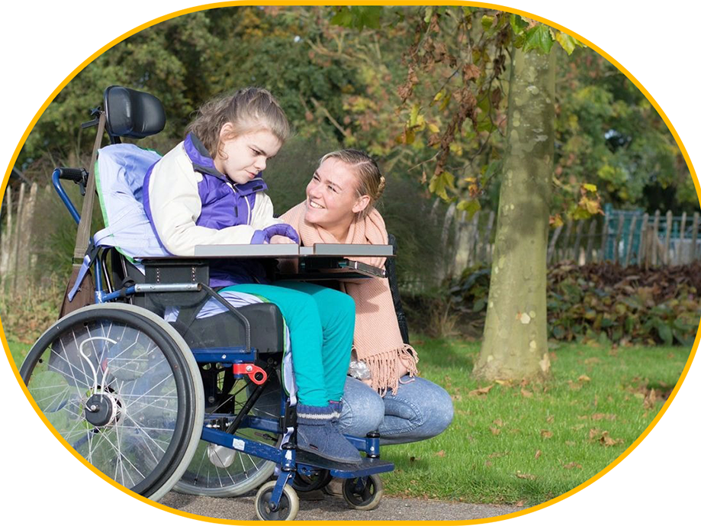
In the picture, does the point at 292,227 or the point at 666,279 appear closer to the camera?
the point at 292,227

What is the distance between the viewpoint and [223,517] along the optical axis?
13.0 feet

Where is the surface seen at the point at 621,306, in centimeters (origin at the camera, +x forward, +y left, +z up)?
(1010, -296, -48)

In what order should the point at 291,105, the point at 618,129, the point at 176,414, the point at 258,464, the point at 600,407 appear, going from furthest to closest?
the point at 618,129 → the point at 291,105 → the point at 600,407 → the point at 258,464 → the point at 176,414

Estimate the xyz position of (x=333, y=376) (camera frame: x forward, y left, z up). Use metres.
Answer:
(3.61, 0.07, -0.44)

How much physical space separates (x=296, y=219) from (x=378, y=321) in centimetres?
57

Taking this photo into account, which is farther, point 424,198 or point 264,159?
point 424,198

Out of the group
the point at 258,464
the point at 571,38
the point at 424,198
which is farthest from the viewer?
the point at 424,198

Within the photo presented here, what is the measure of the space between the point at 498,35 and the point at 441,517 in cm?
412

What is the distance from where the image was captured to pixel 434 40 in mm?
7824

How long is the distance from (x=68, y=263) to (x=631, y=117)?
1666cm

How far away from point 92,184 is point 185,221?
2.24ft

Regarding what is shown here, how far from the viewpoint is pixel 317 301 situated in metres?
3.68

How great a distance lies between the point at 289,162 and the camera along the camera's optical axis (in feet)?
29.7

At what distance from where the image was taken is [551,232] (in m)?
17.9

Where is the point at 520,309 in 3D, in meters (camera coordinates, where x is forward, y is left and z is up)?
(7.11, -1.31, -0.36)

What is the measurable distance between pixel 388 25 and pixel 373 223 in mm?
3267

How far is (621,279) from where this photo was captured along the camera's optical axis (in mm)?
11383

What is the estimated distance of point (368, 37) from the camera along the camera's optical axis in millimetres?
15477

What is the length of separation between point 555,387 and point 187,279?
4270 mm

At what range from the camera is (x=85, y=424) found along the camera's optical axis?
3777 mm

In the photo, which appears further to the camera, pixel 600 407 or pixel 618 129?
pixel 618 129

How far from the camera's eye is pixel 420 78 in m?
14.0
